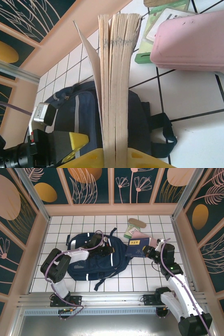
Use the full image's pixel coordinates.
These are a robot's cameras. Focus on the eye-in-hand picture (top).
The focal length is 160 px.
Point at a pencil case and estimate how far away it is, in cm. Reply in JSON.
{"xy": [200, 38], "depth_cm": 24.5}
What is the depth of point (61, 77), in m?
0.693
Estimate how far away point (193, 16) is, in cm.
26.3
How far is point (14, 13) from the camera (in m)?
0.570
